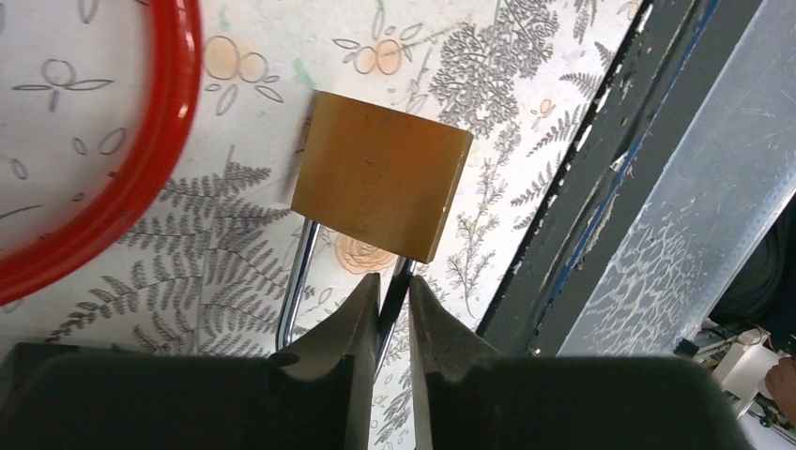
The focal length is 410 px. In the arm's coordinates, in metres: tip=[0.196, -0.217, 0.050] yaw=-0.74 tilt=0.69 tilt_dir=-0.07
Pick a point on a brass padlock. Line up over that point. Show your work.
Brass padlock: at (380, 187)
Spot straight below the gripper: (342, 234)
Error right in the image: about -0.004 m
Error up in the image: about 0.036 m
Image right, in the arm's axes = (cos(yaw), sin(yaw)) = (cos(-0.74), sin(-0.74)) = (0.738, -0.674)
Image up, in the arm's axes = (-sin(yaw), cos(yaw)) = (0.674, 0.738)
Move = error right * image right + error up * image up = -0.004 * (0.738, -0.674) + 0.036 * (0.674, 0.738) = (0.021, 0.029) m
Goal = tip + move = (0.196, -0.217) + (0.021, 0.029) = (0.217, -0.188) m
Length of the move = sqrt(0.021^2 + 0.029^2) = 0.036 m
Lined up to begin with (within 0.02 m)? 0.036 >= 0.02, so no
